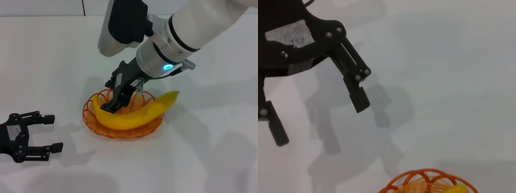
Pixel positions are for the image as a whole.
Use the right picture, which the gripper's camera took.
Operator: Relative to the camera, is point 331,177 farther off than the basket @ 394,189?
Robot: yes
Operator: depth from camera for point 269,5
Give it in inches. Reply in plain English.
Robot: The range from the camera to point 269,5 is 8.4 inches.
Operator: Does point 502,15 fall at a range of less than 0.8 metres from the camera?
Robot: yes
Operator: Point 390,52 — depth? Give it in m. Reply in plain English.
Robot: The distance between the lens and point 390,52 is 0.381 metres.
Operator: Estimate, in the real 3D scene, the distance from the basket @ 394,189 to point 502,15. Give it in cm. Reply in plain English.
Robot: The segment joining the basket @ 394,189 and point 502,15 has a length of 32.1 centimetres.
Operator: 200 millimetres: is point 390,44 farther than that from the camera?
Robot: yes
